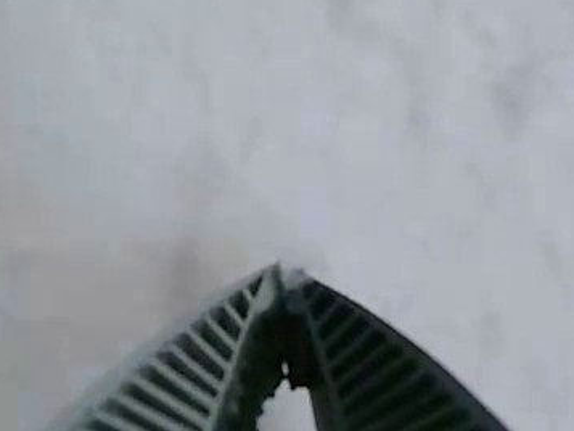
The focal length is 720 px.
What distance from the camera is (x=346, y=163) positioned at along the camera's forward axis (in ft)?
0.461

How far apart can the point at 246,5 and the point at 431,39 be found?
0.125 feet

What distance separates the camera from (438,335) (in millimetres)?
135

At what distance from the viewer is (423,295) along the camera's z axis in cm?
13.6

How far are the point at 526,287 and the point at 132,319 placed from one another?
0.247 feet

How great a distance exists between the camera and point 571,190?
13.2 cm

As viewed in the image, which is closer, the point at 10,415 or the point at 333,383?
the point at 333,383

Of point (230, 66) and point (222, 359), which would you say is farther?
point (230, 66)

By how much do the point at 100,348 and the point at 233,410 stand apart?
2.19 inches

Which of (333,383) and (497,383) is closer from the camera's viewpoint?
(333,383)

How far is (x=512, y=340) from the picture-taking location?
13.3 centimetres

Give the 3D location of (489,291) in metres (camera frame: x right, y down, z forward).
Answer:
(0.037, 0.014, 0.134)

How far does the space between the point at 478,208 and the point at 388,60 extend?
0.034 meters

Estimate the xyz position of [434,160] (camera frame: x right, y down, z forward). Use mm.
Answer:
(28, -11, 138)

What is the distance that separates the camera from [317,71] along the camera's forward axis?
5.62 inches

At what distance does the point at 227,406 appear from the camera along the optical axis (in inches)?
3.87

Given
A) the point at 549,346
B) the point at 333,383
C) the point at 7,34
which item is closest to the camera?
the point at 333,383

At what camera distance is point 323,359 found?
0.345 feet

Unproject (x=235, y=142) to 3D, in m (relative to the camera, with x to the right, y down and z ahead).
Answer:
(-0.010, -0.015, 0.144)

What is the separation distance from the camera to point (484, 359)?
5.25 inches

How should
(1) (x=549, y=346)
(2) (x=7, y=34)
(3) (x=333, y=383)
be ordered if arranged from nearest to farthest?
(3) (x=333, y=383) → (1) (x=549, y=346) → (2) (x=7, y=34)

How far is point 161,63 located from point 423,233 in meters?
0.063

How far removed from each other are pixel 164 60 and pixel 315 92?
0.105 ft
